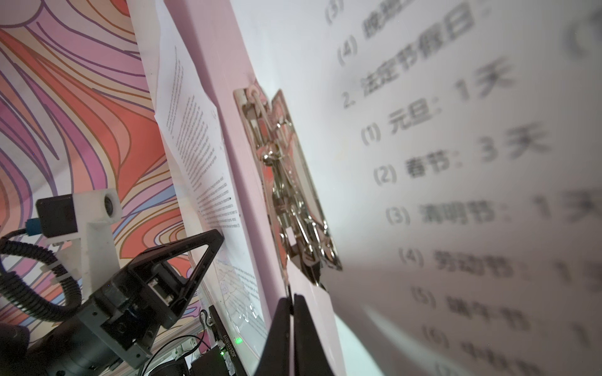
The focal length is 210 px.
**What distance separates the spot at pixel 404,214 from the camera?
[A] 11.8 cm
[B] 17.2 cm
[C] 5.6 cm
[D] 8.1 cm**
[C] 5.6 cm

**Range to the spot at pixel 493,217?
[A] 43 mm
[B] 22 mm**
[A] 43 mm

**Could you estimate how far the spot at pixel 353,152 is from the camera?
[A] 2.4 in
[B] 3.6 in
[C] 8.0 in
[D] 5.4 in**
[A] 2.4 in

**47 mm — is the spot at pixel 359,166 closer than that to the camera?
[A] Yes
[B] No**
[B] No

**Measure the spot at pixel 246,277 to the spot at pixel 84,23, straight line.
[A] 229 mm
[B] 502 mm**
[B] 502 mm

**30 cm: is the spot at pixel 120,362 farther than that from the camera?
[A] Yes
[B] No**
[B] No

